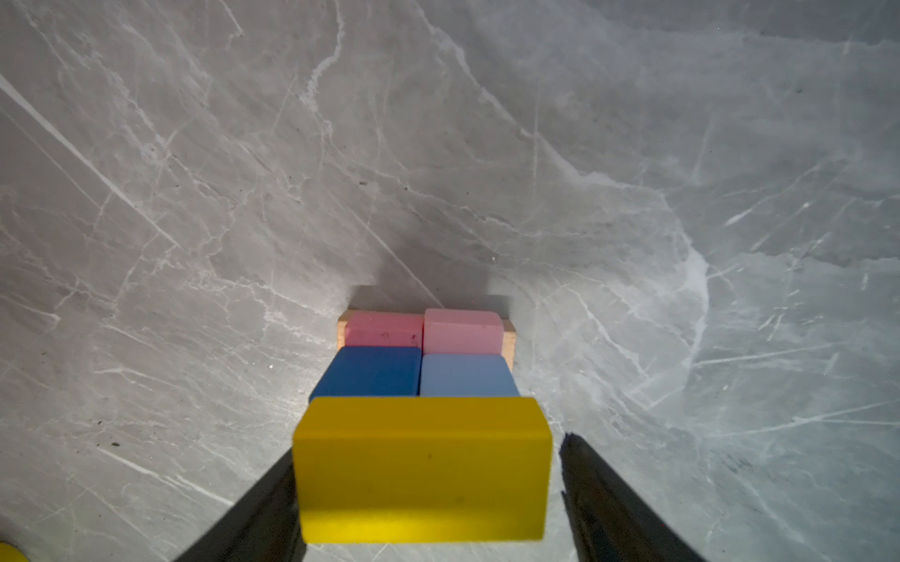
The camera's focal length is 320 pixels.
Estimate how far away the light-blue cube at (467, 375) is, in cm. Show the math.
Actual span ≈ 3.0 cm
Opposite edges: (421, 375), (512, 375)
Apparent span = 512 - 421 = 91 px
Distance = focal length · actual span / apparent span = 320 · 3.0 / 91 = 10.5 cm
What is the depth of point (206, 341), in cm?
14.8
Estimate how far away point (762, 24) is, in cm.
12.0
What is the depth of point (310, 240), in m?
0.138
